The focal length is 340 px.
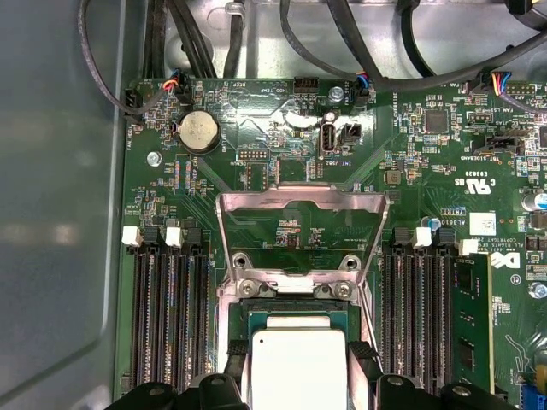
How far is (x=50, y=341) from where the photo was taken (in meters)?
0.127

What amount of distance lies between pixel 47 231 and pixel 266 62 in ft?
0.464

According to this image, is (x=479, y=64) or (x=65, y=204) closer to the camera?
(x=65, y=204)

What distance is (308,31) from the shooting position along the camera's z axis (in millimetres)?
195

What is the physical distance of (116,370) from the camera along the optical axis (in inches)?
6.64

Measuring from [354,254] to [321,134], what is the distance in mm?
62

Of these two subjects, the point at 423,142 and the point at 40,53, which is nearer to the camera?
the point at 40,53

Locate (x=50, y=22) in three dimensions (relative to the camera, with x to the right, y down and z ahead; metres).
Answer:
(-0.082, -0.070, 0.125)

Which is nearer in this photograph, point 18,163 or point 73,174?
point 18,163

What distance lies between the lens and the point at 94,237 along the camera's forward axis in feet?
0.512

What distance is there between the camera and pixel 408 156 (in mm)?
173

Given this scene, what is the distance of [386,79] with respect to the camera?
0.528 feet

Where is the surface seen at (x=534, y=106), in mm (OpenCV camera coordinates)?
(136, -54, 173)

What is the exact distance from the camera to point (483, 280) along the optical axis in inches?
5.48

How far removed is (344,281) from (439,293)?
0.154ft

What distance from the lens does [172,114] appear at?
17.8 centimetres

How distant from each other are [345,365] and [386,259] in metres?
0.055
